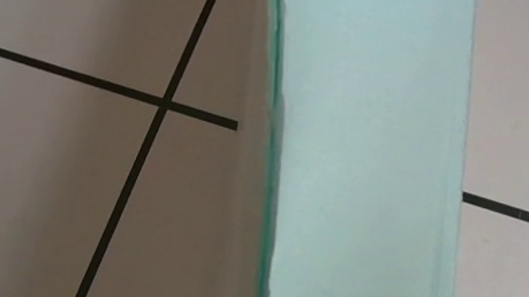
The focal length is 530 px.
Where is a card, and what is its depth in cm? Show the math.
Location: (361, 168)
Edges: (268, 176), (460, 186)
Span in the image = sqrt((460 - 268)^2 + (186 - 176)^2) = 192 px
Actual span ≈ 3.3 cm
Depth = focal length * actual span / span in the image = 530 * 3.3 / 192 = 9.1 cm
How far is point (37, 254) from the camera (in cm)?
20.3
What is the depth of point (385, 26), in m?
0.091
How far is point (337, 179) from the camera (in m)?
0.085
